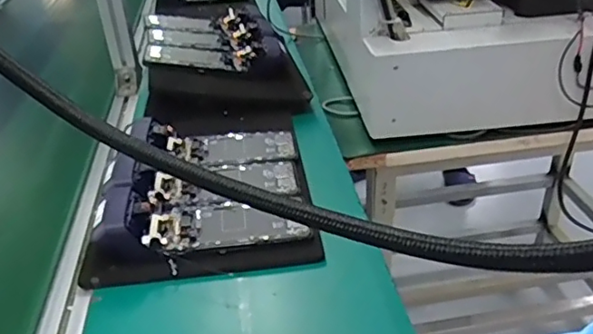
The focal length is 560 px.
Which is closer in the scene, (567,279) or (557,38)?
(557,38)

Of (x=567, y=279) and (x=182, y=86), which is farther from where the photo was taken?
(x=567, y=279)

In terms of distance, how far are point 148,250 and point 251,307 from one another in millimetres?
121

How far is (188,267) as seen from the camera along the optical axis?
0.58 meters

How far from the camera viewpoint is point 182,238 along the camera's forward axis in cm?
59.6

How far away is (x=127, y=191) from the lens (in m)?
0.62

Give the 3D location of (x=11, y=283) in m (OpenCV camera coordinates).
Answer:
(-0.595, 0.243, 1.177)

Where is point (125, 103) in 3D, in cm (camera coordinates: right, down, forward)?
(-29.4, -11.0, 97.2)

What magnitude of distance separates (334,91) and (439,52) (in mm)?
337

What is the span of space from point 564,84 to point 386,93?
241mm

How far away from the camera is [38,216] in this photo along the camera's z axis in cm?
135.5

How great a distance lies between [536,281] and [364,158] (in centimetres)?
81.0

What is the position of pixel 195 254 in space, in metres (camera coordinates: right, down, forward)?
(-0.105, 0.091, 0.585)

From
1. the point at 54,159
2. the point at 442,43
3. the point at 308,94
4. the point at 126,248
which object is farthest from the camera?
the point at 54,159

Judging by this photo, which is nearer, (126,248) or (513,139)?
(126,248)

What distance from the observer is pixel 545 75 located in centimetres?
76.9

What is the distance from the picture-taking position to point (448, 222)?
1780 millimetres

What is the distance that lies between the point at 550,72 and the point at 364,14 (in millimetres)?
269

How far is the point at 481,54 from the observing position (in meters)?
0.74

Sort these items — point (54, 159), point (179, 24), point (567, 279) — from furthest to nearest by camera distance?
point (54, 159) → point (567, 279) → point (179, 24)

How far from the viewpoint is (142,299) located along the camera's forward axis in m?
0.56

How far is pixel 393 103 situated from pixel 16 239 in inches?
35.60

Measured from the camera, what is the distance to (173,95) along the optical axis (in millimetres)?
835
